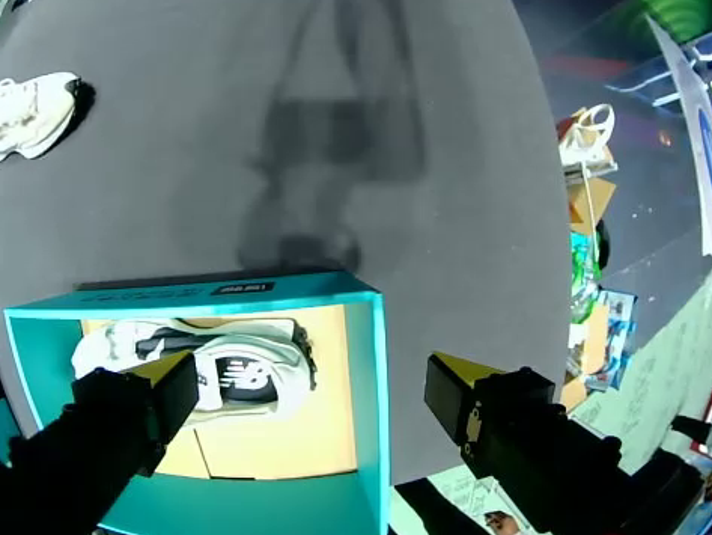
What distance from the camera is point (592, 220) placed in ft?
2.633

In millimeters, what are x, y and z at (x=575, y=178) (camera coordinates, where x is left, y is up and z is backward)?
(-699, 258, -800)

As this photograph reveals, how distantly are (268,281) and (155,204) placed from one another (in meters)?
0.170

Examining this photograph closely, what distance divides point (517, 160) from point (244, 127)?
0.376m

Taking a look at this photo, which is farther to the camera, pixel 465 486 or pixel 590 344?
pixel 465 486

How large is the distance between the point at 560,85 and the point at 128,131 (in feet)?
6.461

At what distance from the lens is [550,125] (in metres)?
0.418

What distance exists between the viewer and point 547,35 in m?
1.281

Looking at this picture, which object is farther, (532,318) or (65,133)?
(532,318)

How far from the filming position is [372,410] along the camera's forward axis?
10.87 inches

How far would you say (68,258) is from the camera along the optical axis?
29.6 cm

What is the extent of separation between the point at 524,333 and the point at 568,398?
4.114 ft

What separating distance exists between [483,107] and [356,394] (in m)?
0.415

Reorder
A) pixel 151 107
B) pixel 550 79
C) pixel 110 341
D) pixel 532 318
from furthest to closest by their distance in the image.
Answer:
1. pixel 550 79
2. pixel 532 318
3. pixel 151 107
4. pixel 110 341

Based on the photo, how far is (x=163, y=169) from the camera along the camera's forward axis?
315 mm

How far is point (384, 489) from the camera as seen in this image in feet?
0.844

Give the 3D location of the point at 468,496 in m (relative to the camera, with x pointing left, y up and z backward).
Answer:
(-0.686, -1.337, -1.418)

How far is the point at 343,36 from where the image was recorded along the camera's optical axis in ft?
1.116

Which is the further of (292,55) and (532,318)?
(532,318)

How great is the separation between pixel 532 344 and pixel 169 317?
0.486 metres

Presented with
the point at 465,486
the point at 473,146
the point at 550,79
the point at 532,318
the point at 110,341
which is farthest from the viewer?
the point at 465,486

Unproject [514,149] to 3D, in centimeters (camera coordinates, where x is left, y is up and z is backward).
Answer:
(-23.6, 16.6, -40.4)

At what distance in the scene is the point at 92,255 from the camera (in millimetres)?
304
